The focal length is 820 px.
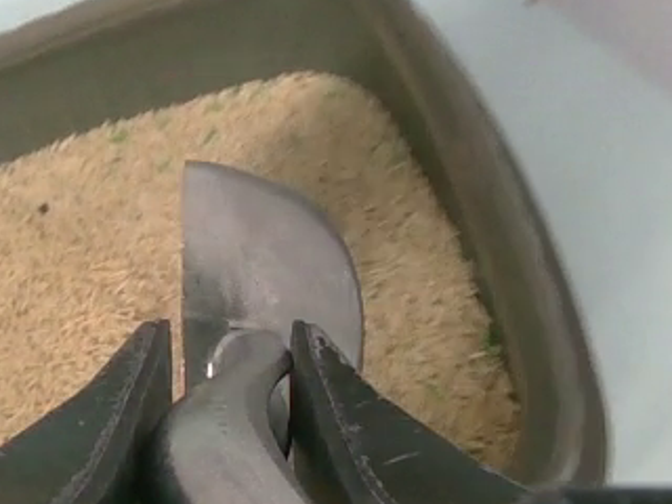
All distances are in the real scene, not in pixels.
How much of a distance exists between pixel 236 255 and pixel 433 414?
191mm

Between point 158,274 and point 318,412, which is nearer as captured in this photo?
point 318,412

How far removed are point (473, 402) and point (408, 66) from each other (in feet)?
0.458

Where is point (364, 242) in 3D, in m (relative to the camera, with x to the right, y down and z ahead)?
(0.012, -0.004, 0.364)

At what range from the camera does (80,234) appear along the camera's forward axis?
365 mm

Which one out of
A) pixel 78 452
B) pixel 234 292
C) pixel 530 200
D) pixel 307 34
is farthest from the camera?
pixel 307 34

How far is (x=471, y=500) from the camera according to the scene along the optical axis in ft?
0.246

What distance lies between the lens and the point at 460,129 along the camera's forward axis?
26.3 centimetres

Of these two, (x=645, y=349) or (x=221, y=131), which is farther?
(x=221, y=131)

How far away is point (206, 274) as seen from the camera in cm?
16.3

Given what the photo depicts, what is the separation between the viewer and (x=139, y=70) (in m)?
0.348

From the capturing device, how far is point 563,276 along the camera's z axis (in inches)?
9.94

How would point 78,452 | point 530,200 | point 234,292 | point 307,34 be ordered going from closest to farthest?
point 78,452 < point 234,292 < point 530,200 < point 307,34

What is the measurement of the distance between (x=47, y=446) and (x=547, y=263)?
0.614 feet

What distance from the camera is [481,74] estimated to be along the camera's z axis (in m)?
0.402

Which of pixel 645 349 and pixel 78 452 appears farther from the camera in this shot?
pixel 645 349

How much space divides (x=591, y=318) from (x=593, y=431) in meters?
0.124

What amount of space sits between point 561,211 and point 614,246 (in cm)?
2.7

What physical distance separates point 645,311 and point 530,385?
0.143 metres

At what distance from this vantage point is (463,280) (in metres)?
0.355

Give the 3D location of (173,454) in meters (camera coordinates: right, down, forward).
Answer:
(-0.020, 0.025, 0.098)

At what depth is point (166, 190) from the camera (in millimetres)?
374

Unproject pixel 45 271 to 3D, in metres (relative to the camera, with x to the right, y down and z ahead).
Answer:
(-0.131, 0.009, 0.359)
